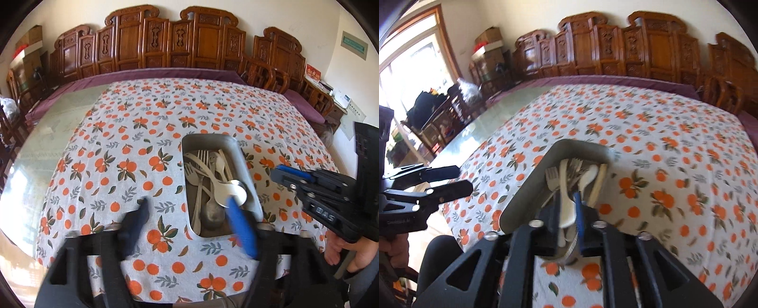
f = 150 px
what is distance of the counter at pixel [142, 132] to the camera
Tell me briefly.
=> Roughly 37.7 cm.
what is distance of the point at [259, 198] to the camera
Tell me briefly.
=> Roughly 28.3 cm.
what is distance of the white spoon at pixel [227, 187] to the camera
Tell me briefly.
=> Roughly 26.2 cm.
what is distance of the metal tray at pixel [238, 164] to the camera
Tell me briefly.
=> Roughly 30.0 cm.
what is distance of the point at [267, 195] to the camera
Tell me briefly.
=> Roughly 28.8 cm.
what is distance of the point at [126, 64] to the camera
Tell me briefly.
=> Roughly 102.7 cm.
Is distance camera to the point at [300, 173] smaller than 7 cm?
=> No.
